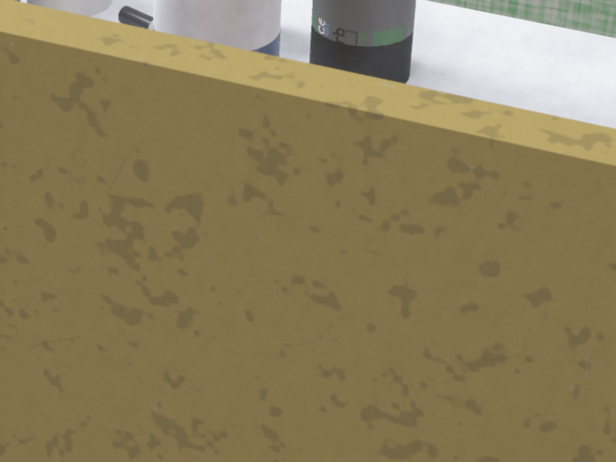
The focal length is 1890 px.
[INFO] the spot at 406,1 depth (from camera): 4 ft.
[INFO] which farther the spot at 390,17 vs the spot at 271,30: The spot at 390,17.
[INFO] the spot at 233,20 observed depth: 4 ft.
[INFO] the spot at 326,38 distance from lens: 5 ft.
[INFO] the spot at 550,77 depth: 5 ft.
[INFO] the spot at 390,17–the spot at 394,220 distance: 3 ft.
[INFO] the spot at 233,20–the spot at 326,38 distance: 1 ft.
